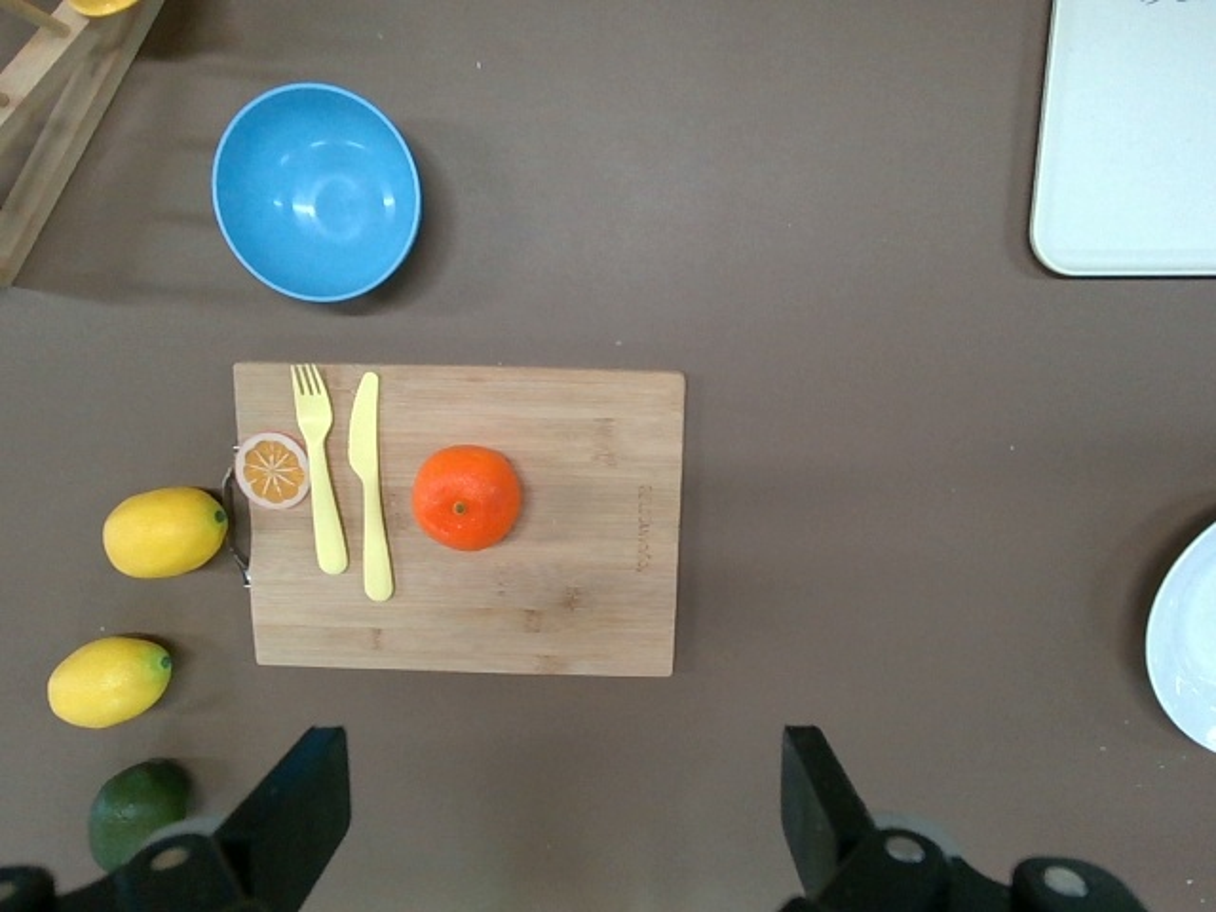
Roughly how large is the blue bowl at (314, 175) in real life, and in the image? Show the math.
Real span ≈ 13.7 cm
Opposite edges: (316, 84), (316, 301)
Span in pixels = 301 - 84 = 217 px
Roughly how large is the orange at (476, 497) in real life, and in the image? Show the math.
Real span ≈ 7.4 cm
Opposite edges: (413, 497), (521, 497)
Span in pixels = 521 - 413 = 108 px
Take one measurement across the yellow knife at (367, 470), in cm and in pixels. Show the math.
Real span ≈ 16.7 cm
Opposite edges: (361, 381), (376, 599)
Span in pixels = √((376 - 361)² + (599 - 381)²) = 219 px
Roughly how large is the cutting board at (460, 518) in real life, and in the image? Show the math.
Real span ≈ 32.7 cm
Opposite edges: (249, 512), (678, 525)
Span in pixels = √((678 - 249)² + (525 - 512)²) = 429 px
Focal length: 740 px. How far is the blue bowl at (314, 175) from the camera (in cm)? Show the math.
Depth = focal length · real span / span in pixels = 740 · 13.7 / 217 = 46.7 cm
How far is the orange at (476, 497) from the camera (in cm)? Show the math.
Depth = focal length · real span / span in pixels = 740 · 7.4 / 108 = 50.7 cm
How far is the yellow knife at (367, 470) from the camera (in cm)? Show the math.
Depth = focal length · real span / span in pixels = 740 · 16.7 / 219 = 56.4 cm
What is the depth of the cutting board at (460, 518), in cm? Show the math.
Depth = focal length · real span / span in pixels = 740 · 32.7 / 429 = 56.4 cm
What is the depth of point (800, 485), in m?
0.562
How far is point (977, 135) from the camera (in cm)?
51.4
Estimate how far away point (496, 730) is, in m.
0.602
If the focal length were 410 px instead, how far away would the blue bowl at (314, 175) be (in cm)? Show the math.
Depth = focal length · real span / span in pixels = 410 · 13.7 / 217 = 25.9 cm
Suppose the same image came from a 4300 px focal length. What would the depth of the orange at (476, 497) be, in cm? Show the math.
Depth = focal length · real span / span in pixels = 4300 · 7.4 / 108 = 294.6 cm
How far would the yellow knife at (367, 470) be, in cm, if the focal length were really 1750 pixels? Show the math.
Depth = focal length · real span / span in pixels = 1750 · 16.7 / 219 = 133.4 cm
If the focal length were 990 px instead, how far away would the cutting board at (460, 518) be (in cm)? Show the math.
Depth = focal length · real span / span in pixels = 990 · 32.7 / 429 = 75.5 cm
